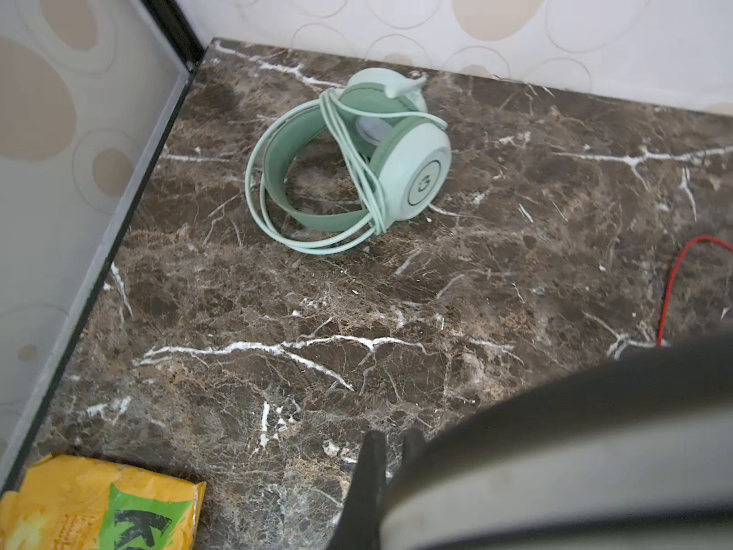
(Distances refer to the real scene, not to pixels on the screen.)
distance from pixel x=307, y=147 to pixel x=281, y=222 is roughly ten centimetres
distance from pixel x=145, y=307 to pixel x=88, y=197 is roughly seventeen centimetres
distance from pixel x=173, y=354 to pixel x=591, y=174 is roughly fifty-three centimetres
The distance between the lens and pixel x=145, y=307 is thirty-seven centimetres.
